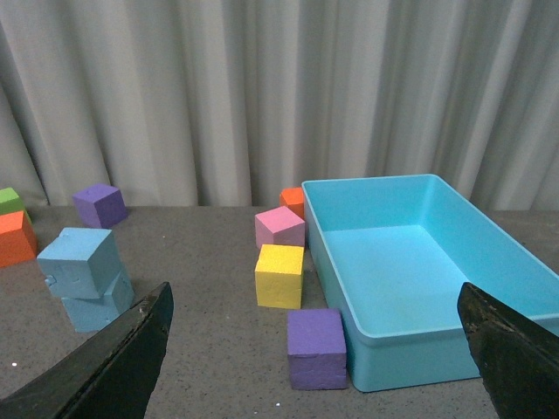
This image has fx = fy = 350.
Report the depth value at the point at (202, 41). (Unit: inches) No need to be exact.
23 inches
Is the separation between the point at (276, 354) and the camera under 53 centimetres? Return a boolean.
True
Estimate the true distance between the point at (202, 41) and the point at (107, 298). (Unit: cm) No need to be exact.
43 centimetres
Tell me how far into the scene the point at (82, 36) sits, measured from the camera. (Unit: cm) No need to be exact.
58 centimetres
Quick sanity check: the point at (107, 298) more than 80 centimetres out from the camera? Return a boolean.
False
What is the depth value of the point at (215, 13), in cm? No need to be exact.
54 centimetres
